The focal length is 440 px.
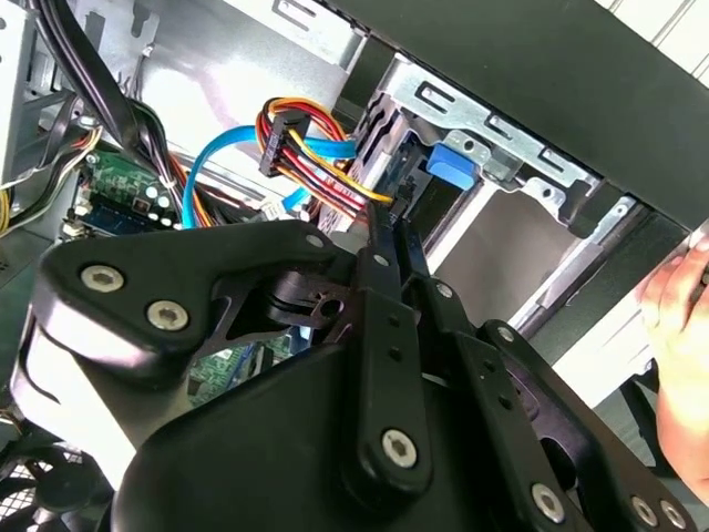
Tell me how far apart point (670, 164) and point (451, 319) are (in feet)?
0.309

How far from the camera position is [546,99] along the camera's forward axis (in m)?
0.129

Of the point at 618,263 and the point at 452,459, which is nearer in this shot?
the point at 452,459

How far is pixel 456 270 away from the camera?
0.287 meters

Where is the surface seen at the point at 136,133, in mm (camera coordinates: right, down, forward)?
(-103, -62, 208)

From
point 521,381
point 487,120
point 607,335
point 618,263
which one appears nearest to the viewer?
point 521,381

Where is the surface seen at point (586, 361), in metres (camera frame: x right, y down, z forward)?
(0.227, 0.096, 0.423)

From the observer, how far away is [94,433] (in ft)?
0.226

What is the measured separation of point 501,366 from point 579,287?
0.288ft

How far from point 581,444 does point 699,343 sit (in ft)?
1.095

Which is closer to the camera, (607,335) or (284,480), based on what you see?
(284,480)

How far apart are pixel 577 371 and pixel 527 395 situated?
37.8cm

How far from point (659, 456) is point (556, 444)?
33.57 inches

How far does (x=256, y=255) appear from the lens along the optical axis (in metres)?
0.095

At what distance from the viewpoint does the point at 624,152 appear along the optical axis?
0.137m

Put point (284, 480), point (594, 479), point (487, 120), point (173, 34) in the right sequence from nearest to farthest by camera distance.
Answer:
point (284, 480) → point (594, 479) → point (487, 120) → point (173, 34)

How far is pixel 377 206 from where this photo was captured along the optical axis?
0.148 meters

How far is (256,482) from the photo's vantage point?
5.8 cm

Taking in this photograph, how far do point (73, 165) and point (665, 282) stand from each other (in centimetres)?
45.7

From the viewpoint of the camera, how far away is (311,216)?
9.91 inches

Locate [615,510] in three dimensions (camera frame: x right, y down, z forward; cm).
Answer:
(4.7, 4.4, 7.8)

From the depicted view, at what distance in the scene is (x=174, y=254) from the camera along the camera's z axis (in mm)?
83

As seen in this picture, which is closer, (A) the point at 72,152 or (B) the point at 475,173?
(B) the point at 475,173
